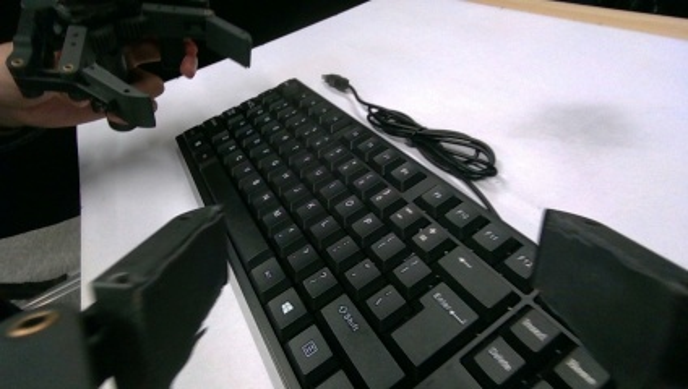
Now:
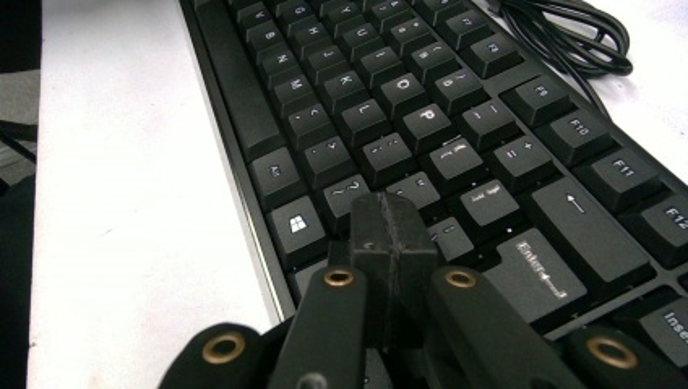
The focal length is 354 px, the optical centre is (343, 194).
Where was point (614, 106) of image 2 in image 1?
[494, 196]
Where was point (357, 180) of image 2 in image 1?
[325, 271]
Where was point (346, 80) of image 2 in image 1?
[311, 205]
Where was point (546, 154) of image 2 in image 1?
[445, 234]
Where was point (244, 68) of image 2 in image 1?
[239, 207]
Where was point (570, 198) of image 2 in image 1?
[461, 260]
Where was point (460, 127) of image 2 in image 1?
[389, 225]
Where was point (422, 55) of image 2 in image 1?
[360, 182]
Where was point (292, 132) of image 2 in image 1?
[278, 246]
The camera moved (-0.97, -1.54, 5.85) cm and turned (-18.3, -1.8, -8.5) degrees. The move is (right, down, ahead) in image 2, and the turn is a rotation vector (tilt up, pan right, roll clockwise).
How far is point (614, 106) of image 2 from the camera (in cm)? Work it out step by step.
In image 1: (494, 196)
Lens distortion: small
Corrected for the turn = (494, 196) rotated by (18.3, 1.8, 8.5) degrees = (520, 104)
Shift in x = 520 - 614 = -94 px
Pixels from centre = 520 - 343 = 177 px
Depth = (focal length * move right - pixels from centre * move ahead) / shift = (354 * (-0.97) - 177 * 5.85) / (-94) = (-343.38 - 1035.45) / (-94) = -1378.83 / (-94) = 14.7 cm
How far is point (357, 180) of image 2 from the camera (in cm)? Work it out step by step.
In image 1: (325, 271)
Lens distortion: small
Corrected for the turn = (325, 271) rotated by (18.3, 1.8, 8.5) degrees = (334, 154)
Shift in y = 154 - 180 = -26 px
Pixels from centre = 154 - 194 = -40 px
Depth = (focal length * move down - pixels from centre * move ahead) / shift = (354 * (-1.54) - (-40) * 5.85) / (-26) = (-545.16 - (-234)) / (-26) = -311.16 / (-26) = 12.0 cm
